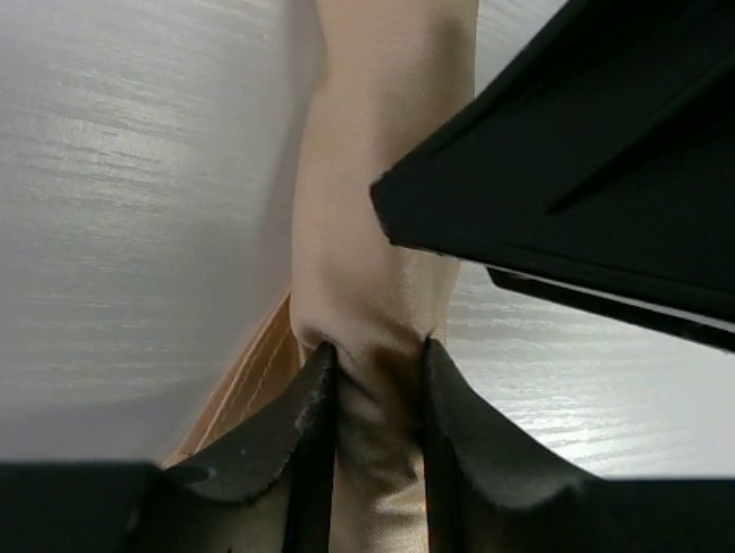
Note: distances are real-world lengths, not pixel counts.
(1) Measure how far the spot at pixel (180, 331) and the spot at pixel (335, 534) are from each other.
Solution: Approx. 5.6 cm
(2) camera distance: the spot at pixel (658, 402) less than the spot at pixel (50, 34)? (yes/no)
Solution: No
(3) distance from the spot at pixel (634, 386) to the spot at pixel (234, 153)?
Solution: Approx. 16.9 cm
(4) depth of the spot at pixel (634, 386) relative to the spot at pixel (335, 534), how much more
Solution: Approx. 8.9 cm
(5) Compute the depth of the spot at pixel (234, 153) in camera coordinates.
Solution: Approx. 13.9 cm
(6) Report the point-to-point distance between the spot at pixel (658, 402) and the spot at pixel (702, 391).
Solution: Approx. 3.2 cm
